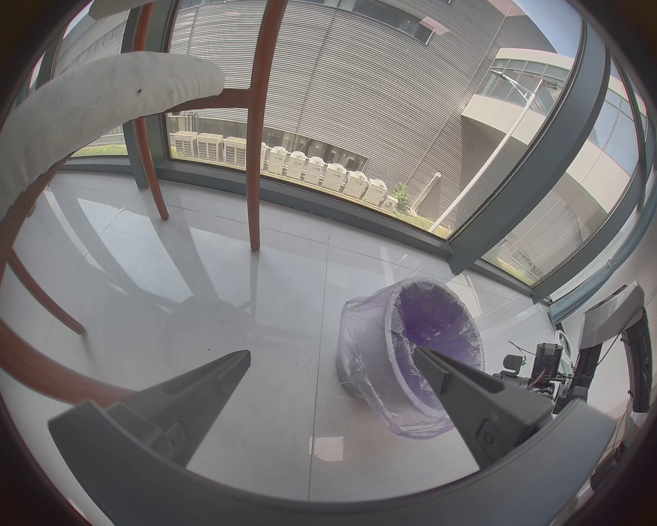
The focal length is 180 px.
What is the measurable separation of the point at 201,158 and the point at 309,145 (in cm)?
45.3

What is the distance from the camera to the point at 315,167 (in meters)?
0.61

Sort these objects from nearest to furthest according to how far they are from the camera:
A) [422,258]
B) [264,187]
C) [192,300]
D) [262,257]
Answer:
1. [192,300]
2. [262,257]
3. [264,187]
4. [422,258]

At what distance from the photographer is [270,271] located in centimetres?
46.9

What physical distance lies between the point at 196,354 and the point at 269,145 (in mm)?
668

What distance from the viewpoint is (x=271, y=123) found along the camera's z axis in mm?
488

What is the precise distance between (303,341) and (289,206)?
0.48m

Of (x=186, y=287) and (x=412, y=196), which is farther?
(x=412, y=196)

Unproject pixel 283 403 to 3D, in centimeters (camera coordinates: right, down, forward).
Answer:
(-9.1, 28.5, 29.9)

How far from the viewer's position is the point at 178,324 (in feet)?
1.02

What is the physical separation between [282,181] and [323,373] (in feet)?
2.16

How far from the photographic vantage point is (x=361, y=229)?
2.321 feet

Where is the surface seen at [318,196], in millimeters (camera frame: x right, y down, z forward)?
(-37, -258, 664)

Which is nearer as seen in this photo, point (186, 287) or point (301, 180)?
point (186, 287)

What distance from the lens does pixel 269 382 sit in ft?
1.03

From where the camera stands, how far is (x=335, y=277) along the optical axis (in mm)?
528

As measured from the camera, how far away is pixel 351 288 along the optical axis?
1.713ft

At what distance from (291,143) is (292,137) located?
2.6cm

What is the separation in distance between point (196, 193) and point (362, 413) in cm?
85.3

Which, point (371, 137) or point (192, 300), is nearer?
point (192, 300)

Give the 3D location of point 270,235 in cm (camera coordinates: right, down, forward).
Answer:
(-18.2, -8.8, 54.2)

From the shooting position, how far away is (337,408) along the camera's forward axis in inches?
12.66

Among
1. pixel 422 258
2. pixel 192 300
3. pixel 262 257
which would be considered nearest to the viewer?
pixel 192 300
